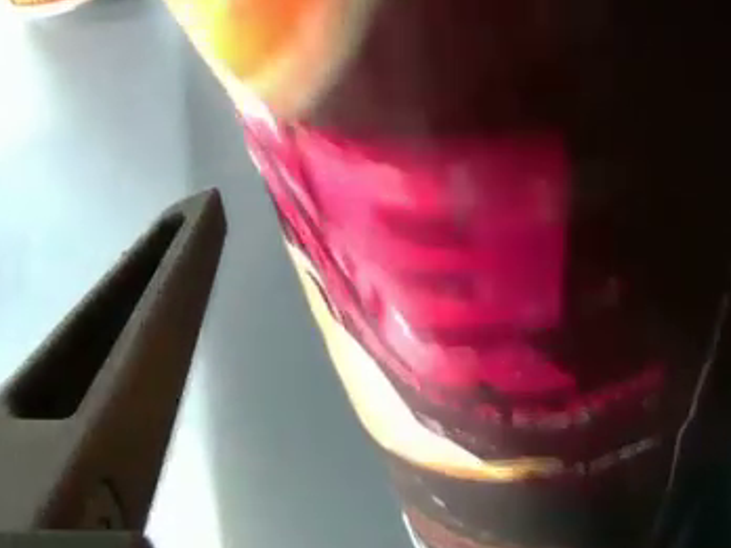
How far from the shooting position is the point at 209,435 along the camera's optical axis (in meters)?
0.196

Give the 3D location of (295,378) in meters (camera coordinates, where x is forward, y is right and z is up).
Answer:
(0.201, -0.019, -0.030)

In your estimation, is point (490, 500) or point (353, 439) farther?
point (353, 439)

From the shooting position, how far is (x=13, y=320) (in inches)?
9.24

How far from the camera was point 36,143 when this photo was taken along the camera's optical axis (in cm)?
28.7

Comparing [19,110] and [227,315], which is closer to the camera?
[227,315]

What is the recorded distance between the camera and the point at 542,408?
0.218ft

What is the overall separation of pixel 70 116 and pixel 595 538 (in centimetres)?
27.2

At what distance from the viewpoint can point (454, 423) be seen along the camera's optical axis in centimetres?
7.2

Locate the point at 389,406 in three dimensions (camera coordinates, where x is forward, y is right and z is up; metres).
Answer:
(0.079, 0.003, -0.015)

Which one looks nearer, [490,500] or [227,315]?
[490,500]

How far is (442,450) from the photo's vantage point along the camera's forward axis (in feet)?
0.260

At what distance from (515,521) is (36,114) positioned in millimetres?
280

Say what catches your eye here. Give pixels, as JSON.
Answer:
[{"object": "can", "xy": [572, 217]}]

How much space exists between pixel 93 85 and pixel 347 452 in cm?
20.8

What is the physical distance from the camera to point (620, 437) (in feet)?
0.235

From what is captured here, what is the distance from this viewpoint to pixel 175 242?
4.26 inches

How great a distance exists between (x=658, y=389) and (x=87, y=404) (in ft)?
0.206
